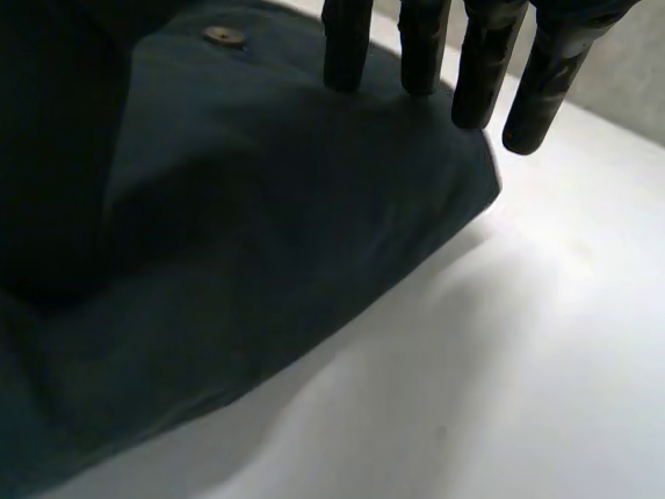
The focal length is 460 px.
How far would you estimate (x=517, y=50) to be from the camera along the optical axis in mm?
603

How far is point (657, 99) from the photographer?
1.700 feet

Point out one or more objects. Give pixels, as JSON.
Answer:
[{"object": "little button", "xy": [222, 35]}]

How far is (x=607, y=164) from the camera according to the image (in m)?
0.474

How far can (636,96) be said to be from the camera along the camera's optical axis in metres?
0.531

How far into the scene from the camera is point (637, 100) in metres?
0.532

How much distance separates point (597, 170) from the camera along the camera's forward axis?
1.510 ft

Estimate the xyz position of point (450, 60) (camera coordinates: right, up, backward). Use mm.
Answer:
(154, 246, -596)

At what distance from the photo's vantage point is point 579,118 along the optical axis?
545 millimetres

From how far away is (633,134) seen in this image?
1.781 feet
